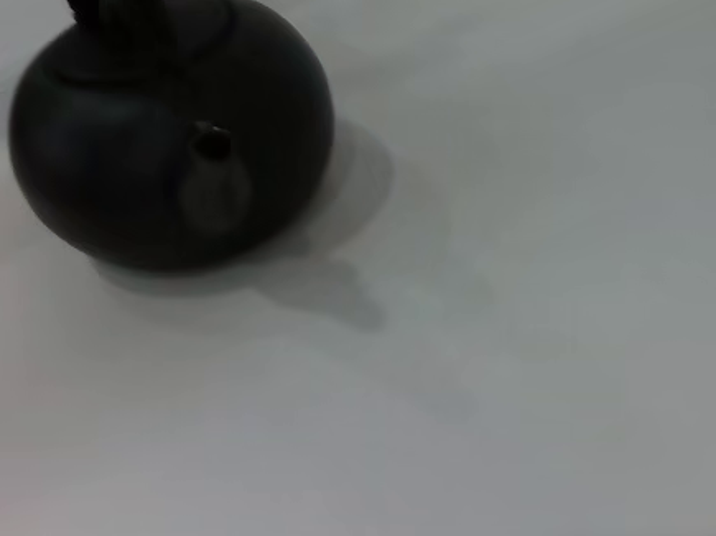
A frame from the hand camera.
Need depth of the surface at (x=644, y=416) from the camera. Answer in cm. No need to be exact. 32 centimeters
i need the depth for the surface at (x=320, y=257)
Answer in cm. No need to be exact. 42 centimeters
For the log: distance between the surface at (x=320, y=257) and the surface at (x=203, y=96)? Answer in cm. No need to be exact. 8 centimeters
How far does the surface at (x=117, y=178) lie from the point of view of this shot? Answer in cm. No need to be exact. 38 centimeters
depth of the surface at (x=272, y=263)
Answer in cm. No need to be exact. 43 centimeters
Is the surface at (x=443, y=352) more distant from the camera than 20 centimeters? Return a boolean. true
